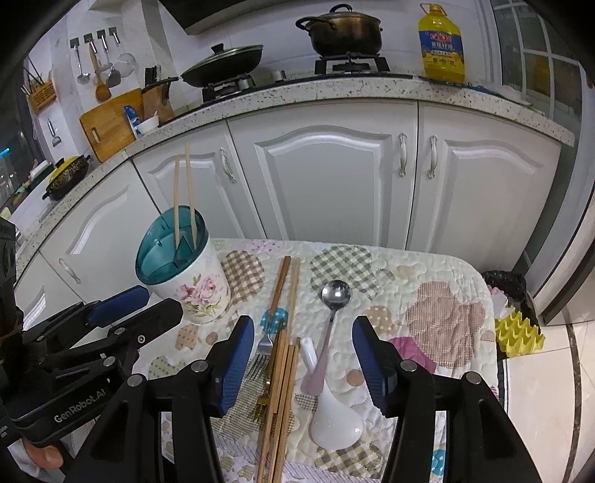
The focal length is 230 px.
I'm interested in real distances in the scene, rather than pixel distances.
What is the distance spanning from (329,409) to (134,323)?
0.694 feet

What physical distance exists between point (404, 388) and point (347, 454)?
18.7cm

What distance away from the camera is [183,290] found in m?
0.26

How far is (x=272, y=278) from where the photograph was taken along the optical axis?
0.36 m

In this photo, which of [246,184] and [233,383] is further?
[246,184]

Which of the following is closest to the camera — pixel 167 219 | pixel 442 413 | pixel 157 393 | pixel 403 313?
pixel 157 393

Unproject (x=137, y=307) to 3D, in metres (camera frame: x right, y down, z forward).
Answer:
(-0.136, 0.037, 0.155)

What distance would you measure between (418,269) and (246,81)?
0.62 metres

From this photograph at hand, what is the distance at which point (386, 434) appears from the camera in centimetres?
18.0

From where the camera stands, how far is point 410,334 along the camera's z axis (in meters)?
0.26

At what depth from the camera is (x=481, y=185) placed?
41.2 centimetres

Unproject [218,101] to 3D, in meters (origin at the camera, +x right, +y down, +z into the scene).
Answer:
(-0.218, -0.437, 0.474)

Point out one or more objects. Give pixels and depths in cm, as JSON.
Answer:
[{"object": "pale pink handle", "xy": [332, 301], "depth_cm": 30.0}, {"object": "white ceramic soup spoon", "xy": [334, 412], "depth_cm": 21.1}, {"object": "smaller gold-coloured fork", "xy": [262, 402], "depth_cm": 23.2}, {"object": "patchwork quilted cloth", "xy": [439, 319], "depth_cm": 25.6}, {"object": "blue dotted handle", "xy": [267, 320], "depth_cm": 31.1}]

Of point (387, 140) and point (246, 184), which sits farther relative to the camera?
point (246, 184)

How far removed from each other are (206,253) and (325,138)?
14.66 inches

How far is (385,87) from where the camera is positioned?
0.32 m

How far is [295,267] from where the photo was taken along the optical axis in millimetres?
361

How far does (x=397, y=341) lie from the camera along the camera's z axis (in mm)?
254
